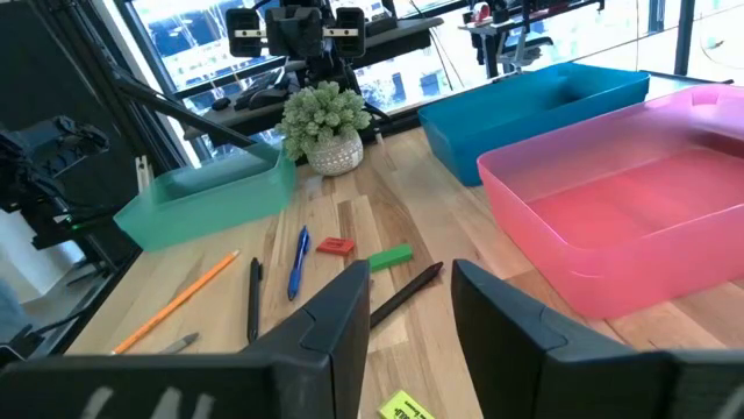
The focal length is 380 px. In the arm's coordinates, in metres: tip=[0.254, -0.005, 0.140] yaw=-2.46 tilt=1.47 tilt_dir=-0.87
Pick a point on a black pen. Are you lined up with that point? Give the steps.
Black pen: at (257, 268)
Spot straight below the gripper: below the picture
Offset right in the picture ≈ -0.194 m
Offset up in the picture ≈ 0.267 m
Picture right, in the arm's axes = (cos(yaw), sin(yaw)) = (cos(-2.46), sin(-2.46)) = (-0.777, -0.630)
Picture up, in the arm's axes = (-sin(yaw), cos(yaw)) = (0.630, -0.777)
Move = offset right × picture right + offset up × picture up = -0.194 × (-0.777, -0.630) + 0.267 × (0.630, -0.777) = (0.319, -0.085) m
Goal = tip + move = (0.254, -0.005) + (0.319, -0.085) = (0.573, -0.090) m
Length of the move = √(0.319² + (-0.085)²) = 0.330 m
Lined up (within 0.02 m)? 0.330 ≥ 0.02, so no
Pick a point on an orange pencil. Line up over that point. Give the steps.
Orange pencil: at (190, 291)
Spot straight below the gripper: below the picture
Offset right in the picture ≈ -0.275 m
Offset up in the picture ≈ 0.256 m
Picture right, in the arm's axes = (cos(yaw), sin(yaw)) = (cos(-2.46), sin(-2.46)) = (-0.777, -0.630)
Picture up, in the arm's axes = (-sin(yaw), cos(yaw)) = (0.630, -0.777)
Move = offset right × picture right + offset up × picture up = -0.275 × (-0.777, -0.630) + 0.256 × (0.630, -0.777) = (0.375, -0.026) m
Goal = tip + move = (0.254, -0.005) + (0.375, -0.026) = (0.629, -0.031) m
Length of the move = √(0.375² + (-0.026)²) = 0.376 m
Already lined up (within 0.02 m)? 0.376 ≥ 0.02, so no
